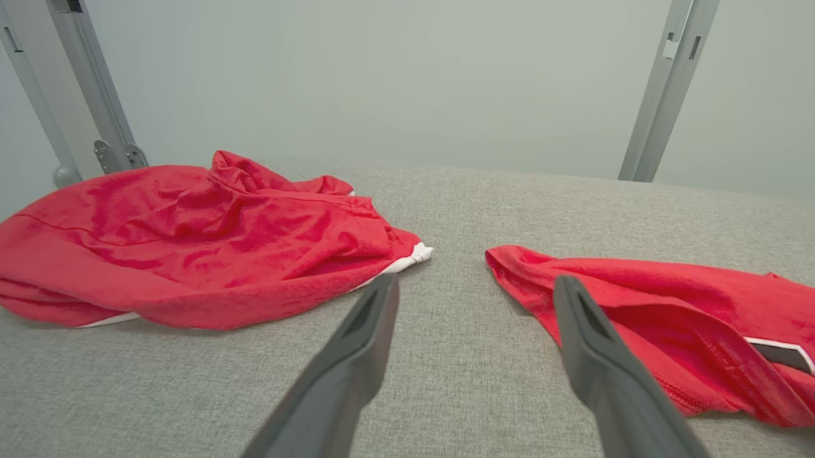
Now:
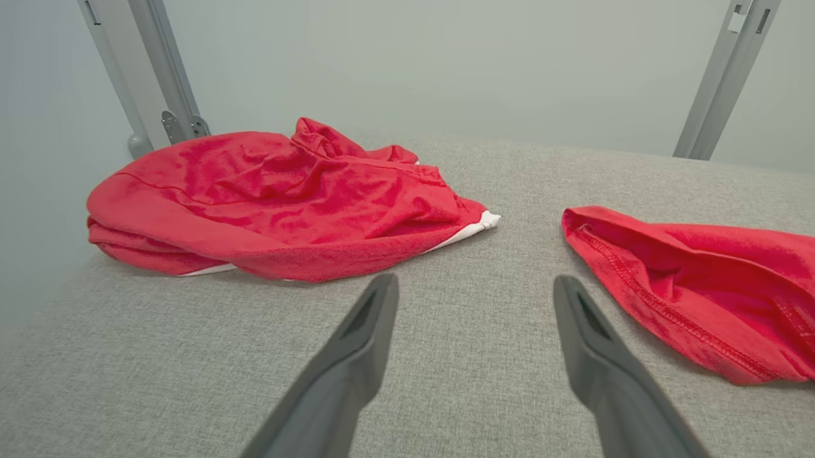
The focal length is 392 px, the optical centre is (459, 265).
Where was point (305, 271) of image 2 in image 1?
[214, 318]
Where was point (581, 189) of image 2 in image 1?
[520, 216]
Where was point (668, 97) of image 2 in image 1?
[609, 120]
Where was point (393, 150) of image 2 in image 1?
[325, 181]
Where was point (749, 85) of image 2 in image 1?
[685, 108]
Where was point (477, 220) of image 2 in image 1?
[409, 253]
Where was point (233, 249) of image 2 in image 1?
[131, 298]
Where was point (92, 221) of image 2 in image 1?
out of view
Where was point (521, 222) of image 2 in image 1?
[456, 253]
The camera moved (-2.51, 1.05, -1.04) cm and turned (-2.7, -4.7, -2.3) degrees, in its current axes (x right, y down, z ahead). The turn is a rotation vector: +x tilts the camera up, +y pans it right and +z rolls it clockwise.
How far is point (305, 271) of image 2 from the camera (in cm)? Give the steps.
Match in image 1: (214, 318)
Lens distortion: small
Without the rotation = (214, 318) rotated by (2.7, 4.7, 2.3) degrees = (256, 289)
Parallax in x = 256 - 305 = -49 px
Pixels from centre = 256 - 459 = -203 px
Depth = (focal length * move right - pixels from centre * move ahead) / parallax = (392 * (-2.51) - (-203) * (-1.04)) / (-49) = (-983.92 - 211.12) / (-49) = -1195.04 / (-49) = 24.4 cm
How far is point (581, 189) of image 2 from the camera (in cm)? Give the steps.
Match in image 1: (520, 216)
Lens distortion: small
Without the rotation = (520, 216) rotated by (2.7, 4.7, 2.3) degrees = (556, 199)
Parallax in x = 556 - 581 = -25 px
Pixels from centre = 556 - 459 = 97 px
Depth = (focal length * move right - pixels from centre * move ahead) / parallax = (392 * (-2.51) - 97 * (-1.04)) / (-25) = (-983.92 - (-100.88)) / (-25) = -883.04 / (-25) = 35.3 cm
